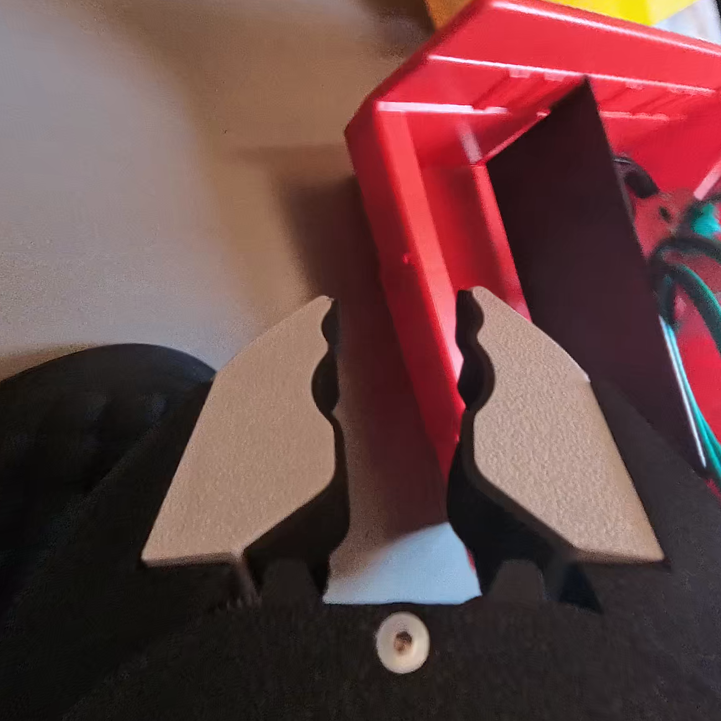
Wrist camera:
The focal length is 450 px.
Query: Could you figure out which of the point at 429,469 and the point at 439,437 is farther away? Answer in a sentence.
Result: The point at 429,469 sits farther back.
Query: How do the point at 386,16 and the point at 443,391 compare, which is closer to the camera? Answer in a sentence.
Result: The point at 443,391 sits closer.
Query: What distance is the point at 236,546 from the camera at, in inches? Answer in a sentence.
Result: The depth is 2.6 inches.
